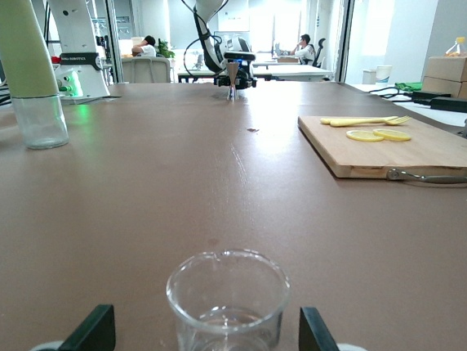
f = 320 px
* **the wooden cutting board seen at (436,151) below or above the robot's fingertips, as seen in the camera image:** Above.
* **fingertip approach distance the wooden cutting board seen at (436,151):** 280 millimeters.
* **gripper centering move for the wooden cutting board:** Right 299 millimeters, up 92 millimeters.
